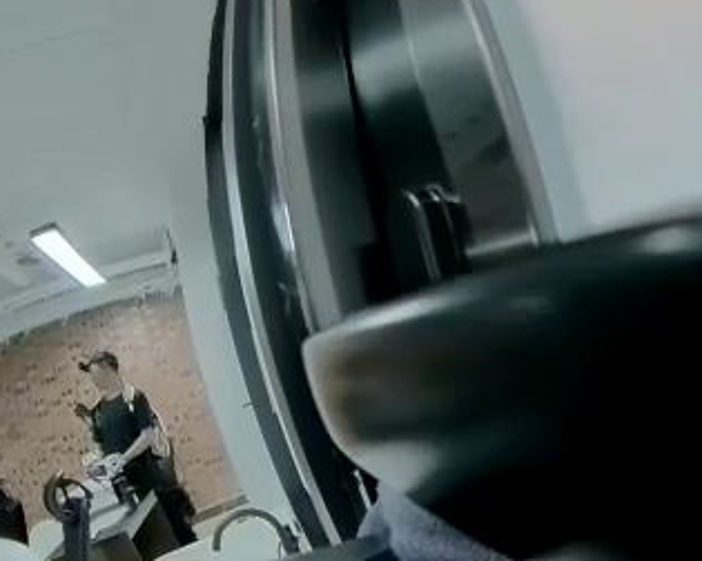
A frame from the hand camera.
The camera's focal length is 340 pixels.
**What distance is the point at (268,288) from the camera at, in centimeters? Answer in JSON.**
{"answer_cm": 17.7}

**Say which is more distant from the camera: the point at (326,125) or the point at (177,432). Answer in JSON.**
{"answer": "point at (177,432)"}

**Camera distance of the point at (326,128), in centimeters? Answer in JSON.**
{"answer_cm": 14.5}

**Estimate depth: the point at (408,542). I need it in centimeters. Answer in JSON.**
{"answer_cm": 7.4}

